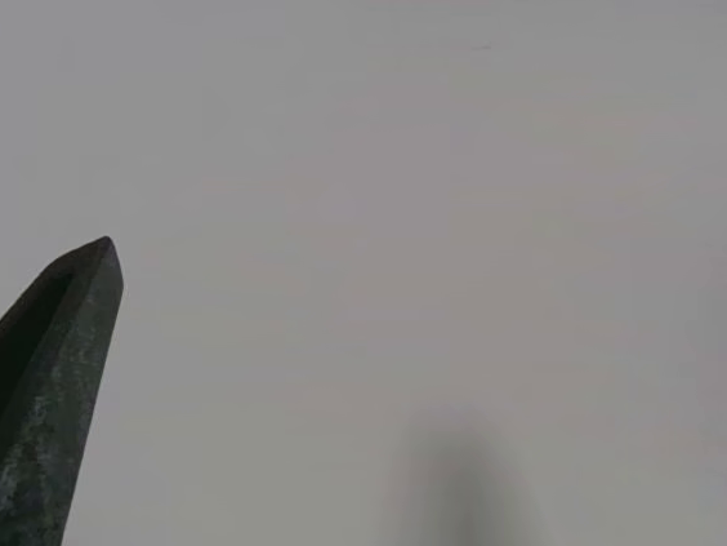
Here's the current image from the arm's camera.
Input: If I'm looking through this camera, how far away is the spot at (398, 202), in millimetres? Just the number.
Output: 255
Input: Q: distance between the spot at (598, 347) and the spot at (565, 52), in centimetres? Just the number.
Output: 13.6
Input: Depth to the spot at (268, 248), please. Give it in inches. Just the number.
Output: 9.6
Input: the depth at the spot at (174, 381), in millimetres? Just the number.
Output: 215
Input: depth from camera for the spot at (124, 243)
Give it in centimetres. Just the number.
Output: 24.8
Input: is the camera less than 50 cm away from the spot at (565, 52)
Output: Yes
